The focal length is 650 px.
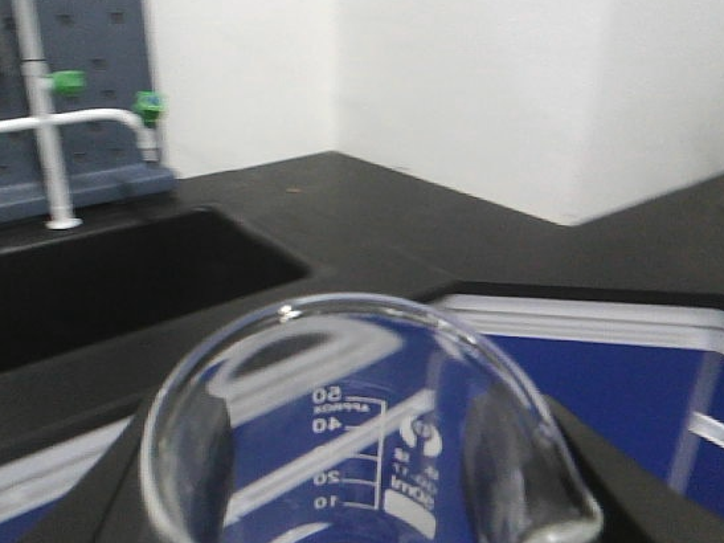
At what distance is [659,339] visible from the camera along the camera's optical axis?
0.93 meters

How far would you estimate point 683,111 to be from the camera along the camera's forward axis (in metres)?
1.19

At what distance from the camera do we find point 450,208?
3.930 feet

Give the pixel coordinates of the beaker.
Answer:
[363,435]

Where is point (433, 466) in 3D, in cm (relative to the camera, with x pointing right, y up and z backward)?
(1.3, -3.7, -12.3)

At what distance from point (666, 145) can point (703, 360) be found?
1.482ft

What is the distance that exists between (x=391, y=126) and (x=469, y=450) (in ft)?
4.45

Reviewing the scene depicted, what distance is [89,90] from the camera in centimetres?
125.7

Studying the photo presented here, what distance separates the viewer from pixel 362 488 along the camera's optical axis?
129mm

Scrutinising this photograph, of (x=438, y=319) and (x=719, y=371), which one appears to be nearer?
(x=438, y=319)

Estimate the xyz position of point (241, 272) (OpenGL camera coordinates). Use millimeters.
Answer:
(-217, -1, -1174)

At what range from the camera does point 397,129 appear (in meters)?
1.41

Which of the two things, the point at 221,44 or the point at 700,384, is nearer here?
the point at 700,384

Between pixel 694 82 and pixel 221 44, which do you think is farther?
pixel 221 44

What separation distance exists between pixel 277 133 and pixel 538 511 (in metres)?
1.52

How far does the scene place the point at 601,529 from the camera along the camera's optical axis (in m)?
0.09

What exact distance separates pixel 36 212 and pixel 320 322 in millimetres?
1232

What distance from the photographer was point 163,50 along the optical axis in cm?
132.9
